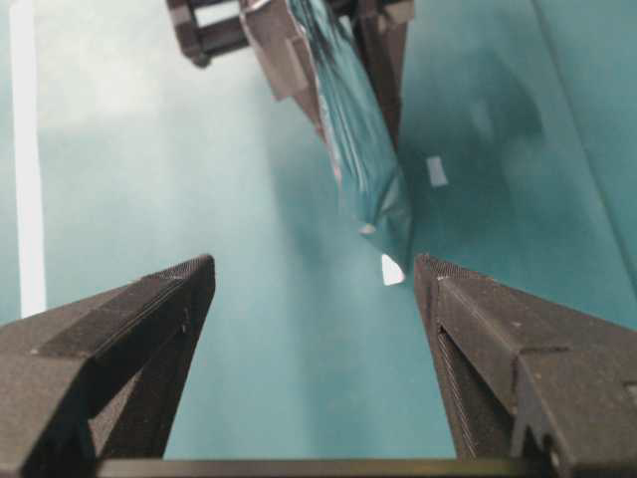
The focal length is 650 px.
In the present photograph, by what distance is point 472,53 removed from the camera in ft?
1.305

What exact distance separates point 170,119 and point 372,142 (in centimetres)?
23.8

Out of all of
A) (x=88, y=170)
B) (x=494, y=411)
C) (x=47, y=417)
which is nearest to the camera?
(x=47, y=417)

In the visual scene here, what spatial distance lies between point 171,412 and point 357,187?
0.086 metres

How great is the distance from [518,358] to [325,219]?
0.292 m

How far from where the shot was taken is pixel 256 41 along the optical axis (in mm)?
314

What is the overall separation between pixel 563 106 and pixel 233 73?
0.204m

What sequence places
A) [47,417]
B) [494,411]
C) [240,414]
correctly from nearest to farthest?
[47,417]
[494,411]
[240,414]

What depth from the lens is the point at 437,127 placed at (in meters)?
0.387

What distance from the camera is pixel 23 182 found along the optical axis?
1.352 ft

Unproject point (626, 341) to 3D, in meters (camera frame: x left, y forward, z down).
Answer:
(-0.043, 0.090, 0.013)

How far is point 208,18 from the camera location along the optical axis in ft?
1.409

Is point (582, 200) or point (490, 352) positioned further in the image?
point (582, 200)

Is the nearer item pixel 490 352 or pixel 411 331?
pixel 490 352

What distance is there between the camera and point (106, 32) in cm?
43.7

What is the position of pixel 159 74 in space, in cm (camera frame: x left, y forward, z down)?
(10.1, 42.2, -11.4)

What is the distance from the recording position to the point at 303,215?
0.382 m

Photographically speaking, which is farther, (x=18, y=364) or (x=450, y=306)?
(x=450, y=306)

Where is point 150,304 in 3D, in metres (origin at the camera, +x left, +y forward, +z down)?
(0.030, 0.119, 0.010)

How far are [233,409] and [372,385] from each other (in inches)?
3.05

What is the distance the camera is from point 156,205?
1.298 feet

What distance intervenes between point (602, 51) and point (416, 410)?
241 millimetres

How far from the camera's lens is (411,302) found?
1.179ft
